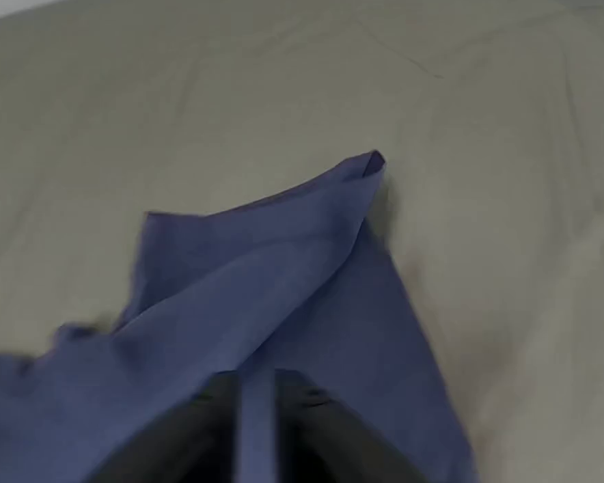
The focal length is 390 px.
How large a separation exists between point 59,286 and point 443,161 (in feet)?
0.87

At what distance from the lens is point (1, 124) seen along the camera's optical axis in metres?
0.33

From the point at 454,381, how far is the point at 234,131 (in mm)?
226

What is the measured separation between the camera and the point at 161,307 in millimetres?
185

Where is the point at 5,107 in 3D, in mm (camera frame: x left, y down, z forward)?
(348, -155, 348)

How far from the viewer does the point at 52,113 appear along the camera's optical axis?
0.33 m

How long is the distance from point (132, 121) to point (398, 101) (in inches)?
8.90

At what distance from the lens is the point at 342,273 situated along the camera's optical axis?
0.20 m

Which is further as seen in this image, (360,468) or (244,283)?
(244,283)

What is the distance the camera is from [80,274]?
8.44 inches

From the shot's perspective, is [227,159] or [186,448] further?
[227,159]

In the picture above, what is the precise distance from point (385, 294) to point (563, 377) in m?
0.11

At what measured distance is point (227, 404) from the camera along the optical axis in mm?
93

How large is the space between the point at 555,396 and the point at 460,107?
0.22 meters

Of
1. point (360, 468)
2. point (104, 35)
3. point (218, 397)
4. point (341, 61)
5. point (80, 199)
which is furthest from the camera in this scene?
point (104, 35)

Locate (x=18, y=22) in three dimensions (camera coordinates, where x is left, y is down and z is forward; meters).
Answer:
(0.589, -0.461, 0.579)

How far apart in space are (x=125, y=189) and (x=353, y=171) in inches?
6.23

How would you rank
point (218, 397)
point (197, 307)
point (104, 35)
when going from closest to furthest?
1. point (218, 397)
2. point (197, 307)
3. point (104, 35)

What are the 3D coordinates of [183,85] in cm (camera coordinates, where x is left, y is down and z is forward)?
(10.8, -14.5, 32.9)

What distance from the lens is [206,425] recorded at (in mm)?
82

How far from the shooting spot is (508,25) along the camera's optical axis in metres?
0.38

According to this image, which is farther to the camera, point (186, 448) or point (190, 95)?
point (190, 95)

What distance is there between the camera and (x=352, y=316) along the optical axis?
0.19 meters
